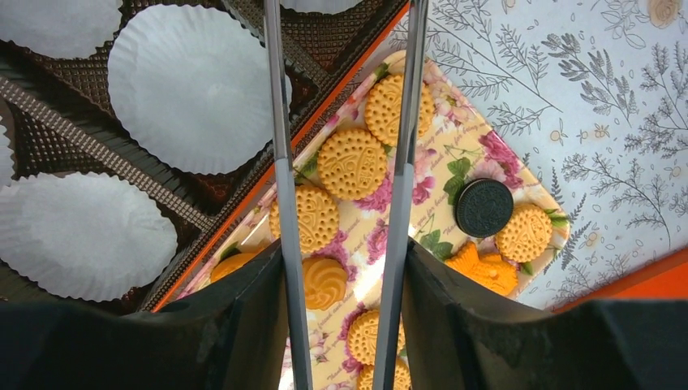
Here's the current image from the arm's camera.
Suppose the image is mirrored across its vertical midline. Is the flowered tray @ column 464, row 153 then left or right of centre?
Left.
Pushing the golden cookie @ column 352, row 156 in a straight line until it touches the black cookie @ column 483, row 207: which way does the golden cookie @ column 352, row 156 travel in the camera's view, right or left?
Right.
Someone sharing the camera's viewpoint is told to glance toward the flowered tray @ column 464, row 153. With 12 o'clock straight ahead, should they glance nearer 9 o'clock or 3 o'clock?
3 o'clock.
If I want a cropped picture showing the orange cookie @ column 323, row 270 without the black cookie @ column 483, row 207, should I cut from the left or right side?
Right.
